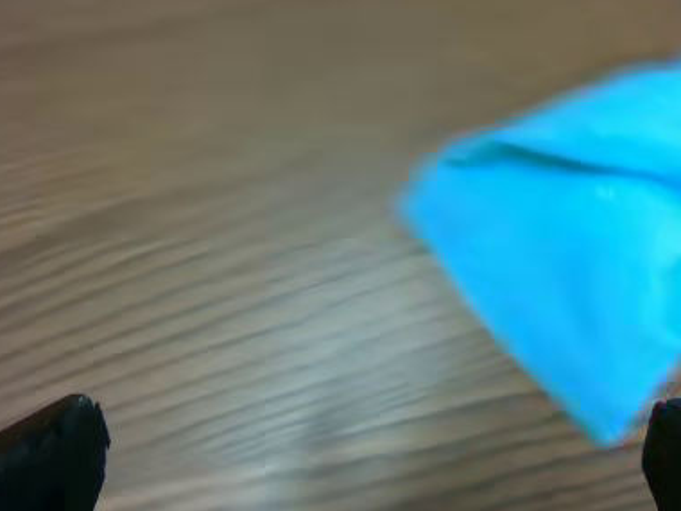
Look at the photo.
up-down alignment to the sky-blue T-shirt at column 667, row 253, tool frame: 3.7 cm down.
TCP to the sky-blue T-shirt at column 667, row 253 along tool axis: 12.9 cm.
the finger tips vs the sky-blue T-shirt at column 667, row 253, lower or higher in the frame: Lower.
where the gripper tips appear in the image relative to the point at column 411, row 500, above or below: Above.
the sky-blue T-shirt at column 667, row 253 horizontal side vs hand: Right.
